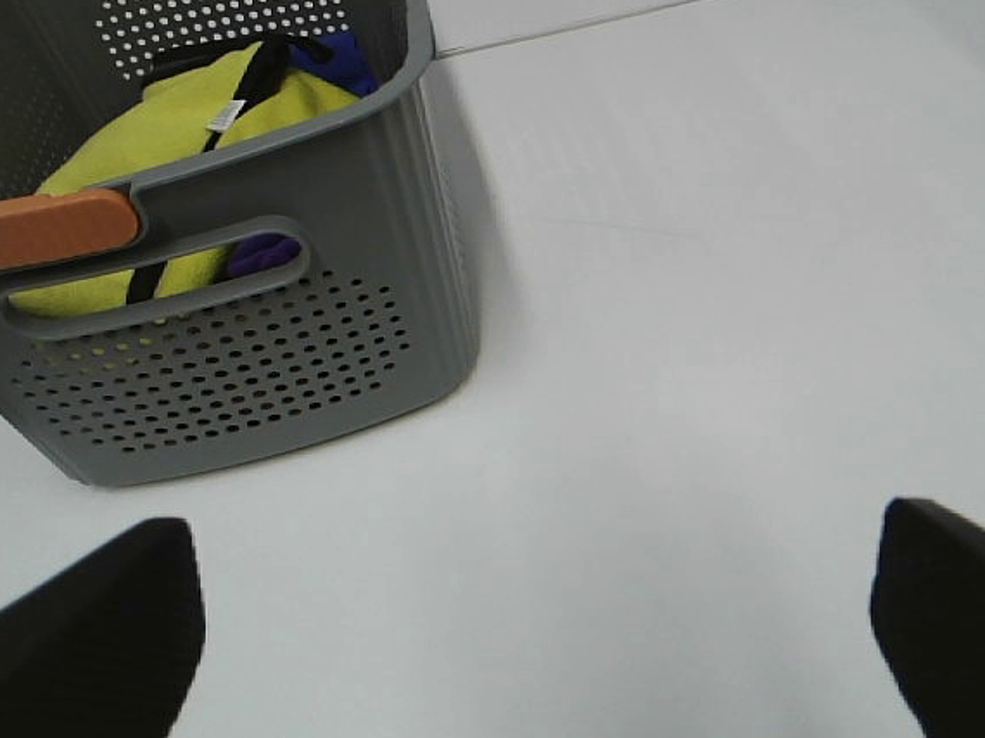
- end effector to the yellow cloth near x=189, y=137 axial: 37.3 centimeters
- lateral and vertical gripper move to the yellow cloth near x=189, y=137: Left: 17.9 centimeters and up: 1.2 centimeters
